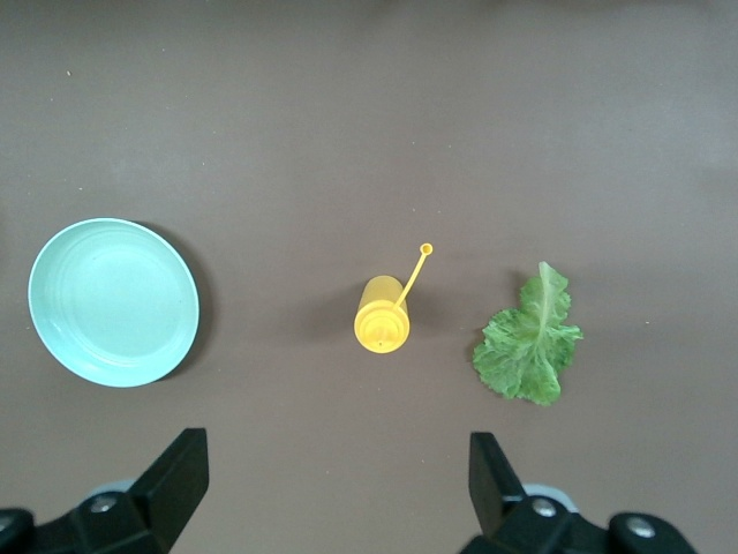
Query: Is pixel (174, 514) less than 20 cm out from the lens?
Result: Yes
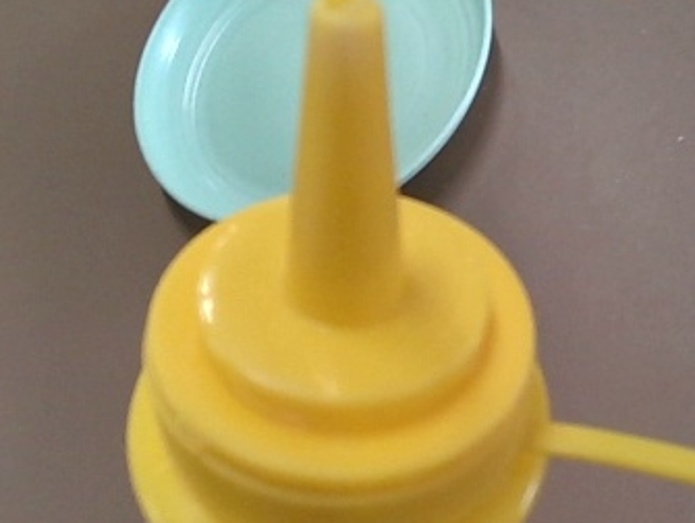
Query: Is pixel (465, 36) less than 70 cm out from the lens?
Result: Yes
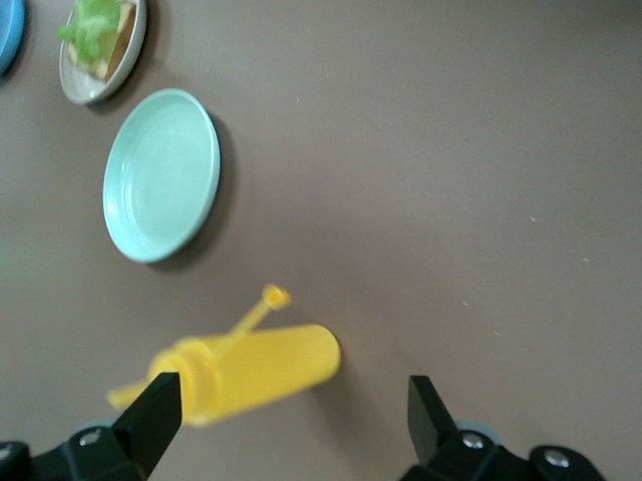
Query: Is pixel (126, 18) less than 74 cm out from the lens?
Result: Yes
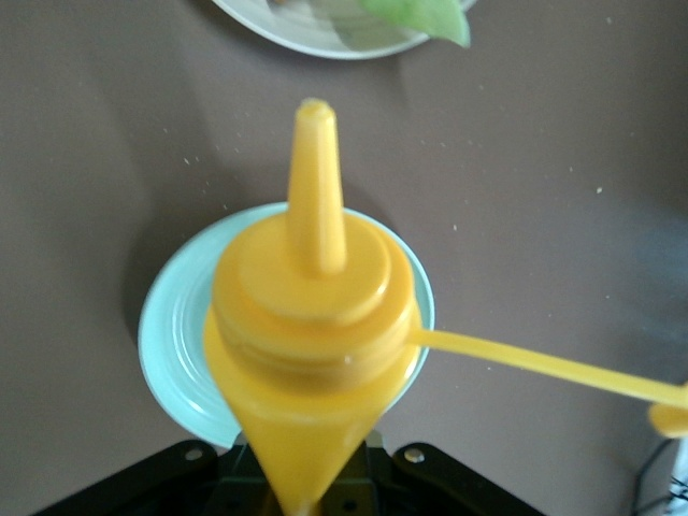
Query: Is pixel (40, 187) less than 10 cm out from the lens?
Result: No
